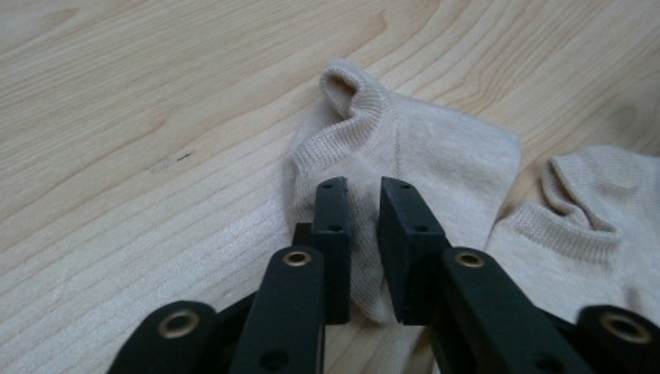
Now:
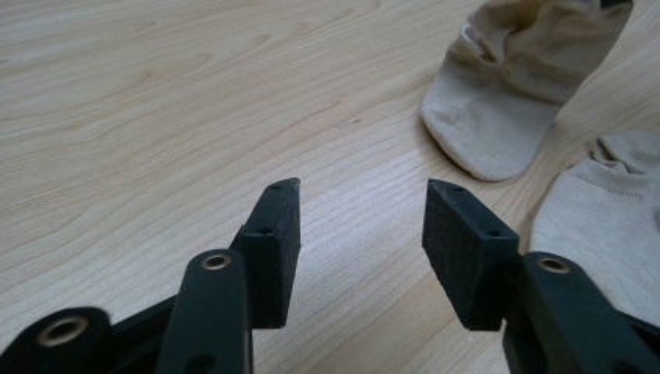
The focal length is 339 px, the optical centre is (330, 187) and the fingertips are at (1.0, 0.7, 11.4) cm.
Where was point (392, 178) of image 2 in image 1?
[227, 262]
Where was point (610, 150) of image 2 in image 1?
[566, 184]
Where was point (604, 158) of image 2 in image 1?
[558, 194]
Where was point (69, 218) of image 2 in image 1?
out of view
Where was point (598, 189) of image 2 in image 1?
[546, 253]
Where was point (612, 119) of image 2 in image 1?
[569, 120]
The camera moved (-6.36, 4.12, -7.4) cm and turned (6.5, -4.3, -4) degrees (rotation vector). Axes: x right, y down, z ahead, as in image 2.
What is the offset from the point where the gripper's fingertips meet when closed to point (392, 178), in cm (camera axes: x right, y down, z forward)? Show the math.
Match in image 1: (227, 262)
Lens distortion: small
Without the rotation = (227, 262) rotated by (-6.5, 4.3, 4) degrees = (245, 295)
Shift in x = 245 − 392 = -147 px
Pixels from centre = 245 − 330 = -85 px
Depth = (focal length × move right − pixels from centre × move ahead) / shift = (339 × (-6.36) − (-85) × (-7.4)) / (-147) = (-2156.04 − 629) / (-147) = -2785.04 / (-147) = 18.9 cm
Right of the camera = (x − centre x) × depth / focal length = (392 − 330) × 18.9 / 339 = 3.5 cm
Down from the camera = (y − centre y) × depth / focal length = (178 − 187) × 18.9 / 339 = -0.5 cm
Offset = (right, down, depth) − fingertips = (3.5, -0.5, 18.9) − (1.0, 0.7, 11.4) = (2.5, -1.2, 7.5) cm
Would the fingertips close on that exact spot? no
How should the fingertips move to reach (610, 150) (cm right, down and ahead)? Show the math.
Match in image 1: (566, 184)
Lens distortion: small
Without the rotation = (566, 184) rotated by (-6.5, 4.3, 4) degrees = (606, 242)
Shift in y = 242 − 150 = 92 px
Pixels from centre = 242 − 187 = 55 px
Depth = (focal length × move down − pixels from centre × move ahead) / shift = (339 × 4.12 − 55 × (-7.4)) / 92 = (1396.68 − (-407)) / 92 = 1803.68 / 92 = 19.6 cm
Right of the camera ≈ 16.4 cm
Down from the camera ≈ -2.2 cm
Offset = (right, down, depth) − fingertips = (16.4, -2.2, 19.6) − (1.0, 0.7, 11.4) = (15.4, -2.9, 8.2) cm
Would the fingertips close on that exact spot? no
